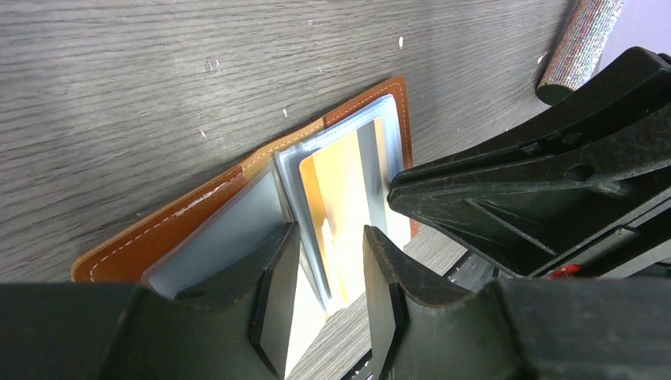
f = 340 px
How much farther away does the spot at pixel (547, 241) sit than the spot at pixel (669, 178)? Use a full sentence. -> The spot at pixel (547, 241) sits deeper in the scene than the spot at pixel (669, 178), by 3.7 centimeters.
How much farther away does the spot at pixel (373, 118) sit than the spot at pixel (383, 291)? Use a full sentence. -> The spot at pixel (373, 118) sits deeper in the scene than the spot at pixel (383, 291), by 7.6 centimeters.
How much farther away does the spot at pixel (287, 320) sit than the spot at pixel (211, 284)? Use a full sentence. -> The spot at pixel (287, 320) sits deeper in the scene than the spot at pixel (211, 284), by 2.9 centimeters.
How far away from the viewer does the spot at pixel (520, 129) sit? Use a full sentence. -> The estimated depth of the spot at pixel (520, 129) from the camera is 16.0 centimeters.
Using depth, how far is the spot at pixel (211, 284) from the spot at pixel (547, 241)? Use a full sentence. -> The spot at pixel (211, 284) and the spot at pixel (547, 241) are 14.9 centimeters apart.
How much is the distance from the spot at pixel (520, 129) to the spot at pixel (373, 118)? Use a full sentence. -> A string stretched from the spot at pixel (520, 129) to the spot at pixel (373, 118) would measure 7.0 centimeters.
